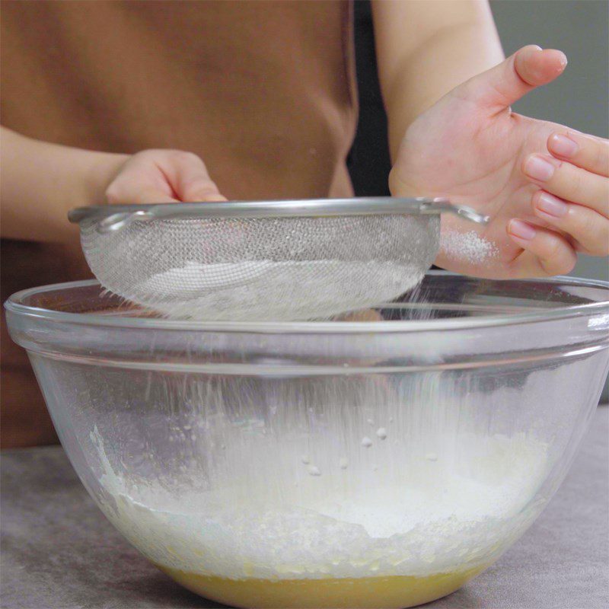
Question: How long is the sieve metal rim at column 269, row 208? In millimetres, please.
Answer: roughly 185 mm

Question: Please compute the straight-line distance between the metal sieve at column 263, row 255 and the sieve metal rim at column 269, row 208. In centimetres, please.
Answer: roughly 4.9 cm

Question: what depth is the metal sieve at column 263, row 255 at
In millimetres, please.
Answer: roughly 528 mm

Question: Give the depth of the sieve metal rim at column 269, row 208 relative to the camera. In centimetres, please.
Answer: roughly 48.3 cm

